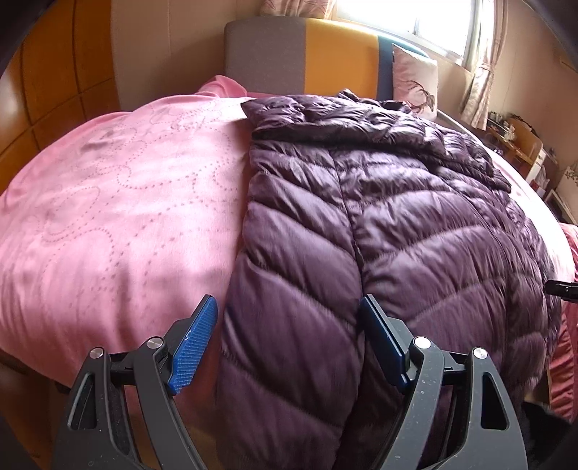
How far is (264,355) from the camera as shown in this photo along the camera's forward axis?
99 millimetres

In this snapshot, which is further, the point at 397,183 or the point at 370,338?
the point at 397,183

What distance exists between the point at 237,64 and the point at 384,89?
754mm

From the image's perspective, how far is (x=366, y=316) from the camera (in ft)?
0.342

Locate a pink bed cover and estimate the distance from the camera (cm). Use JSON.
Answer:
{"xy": [119, 201], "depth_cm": 18.8}

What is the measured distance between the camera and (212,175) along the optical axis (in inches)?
8.71

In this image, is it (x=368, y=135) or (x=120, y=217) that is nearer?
(x=120, y=217)

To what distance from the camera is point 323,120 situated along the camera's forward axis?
0.789 ft

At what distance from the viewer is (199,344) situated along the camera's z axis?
8.7 cm

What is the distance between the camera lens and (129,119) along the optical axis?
38.5 cm

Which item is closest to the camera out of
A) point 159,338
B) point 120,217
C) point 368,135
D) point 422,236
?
point 159,338

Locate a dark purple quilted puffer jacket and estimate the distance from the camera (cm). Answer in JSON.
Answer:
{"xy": [379, 224], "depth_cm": 15.4}

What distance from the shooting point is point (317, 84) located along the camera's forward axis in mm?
889

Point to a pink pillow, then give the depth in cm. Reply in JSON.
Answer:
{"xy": [415, 84], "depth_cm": 78.8}

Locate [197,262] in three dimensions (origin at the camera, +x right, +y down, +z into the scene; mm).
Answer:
(-64, 15, 146)

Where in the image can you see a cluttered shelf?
(520, 140)

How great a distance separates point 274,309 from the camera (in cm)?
11.3

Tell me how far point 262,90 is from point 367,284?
1078 millimetres

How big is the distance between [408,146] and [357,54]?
1.000m

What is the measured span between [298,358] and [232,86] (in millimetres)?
1034

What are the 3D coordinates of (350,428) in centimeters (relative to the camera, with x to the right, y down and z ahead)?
(3.1, 9.7, 8.2)
